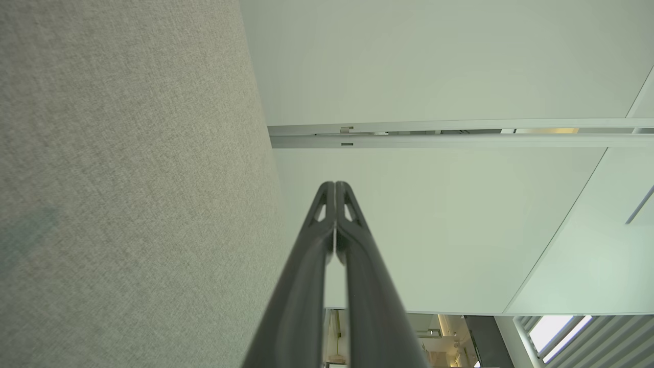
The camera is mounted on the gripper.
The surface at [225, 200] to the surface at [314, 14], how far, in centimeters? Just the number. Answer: 50
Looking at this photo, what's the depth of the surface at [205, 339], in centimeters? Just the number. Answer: 22
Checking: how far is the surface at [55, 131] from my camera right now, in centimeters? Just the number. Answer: 12
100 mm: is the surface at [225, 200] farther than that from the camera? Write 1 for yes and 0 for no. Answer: 1
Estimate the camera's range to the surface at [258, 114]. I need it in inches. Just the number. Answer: 15
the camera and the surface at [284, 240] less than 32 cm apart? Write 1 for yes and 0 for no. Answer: 0
